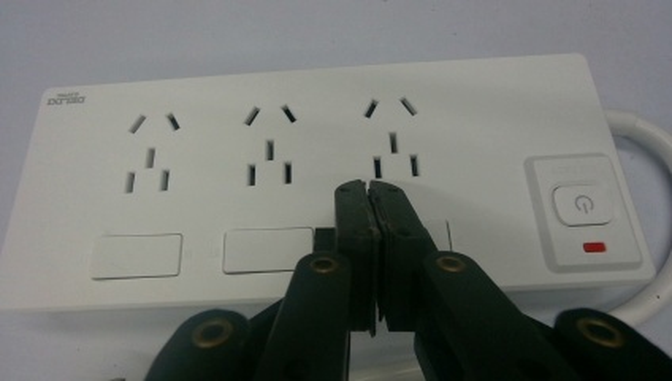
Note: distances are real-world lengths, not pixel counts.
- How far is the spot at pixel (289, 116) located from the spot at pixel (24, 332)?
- 13.1 cm.
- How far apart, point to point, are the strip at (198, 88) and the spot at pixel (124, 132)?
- 3.2 cm.
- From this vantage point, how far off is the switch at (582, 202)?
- 11.0 cm.
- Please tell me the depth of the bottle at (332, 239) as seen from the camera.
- I'd need a view that shows the bottle, and this one doesn't.
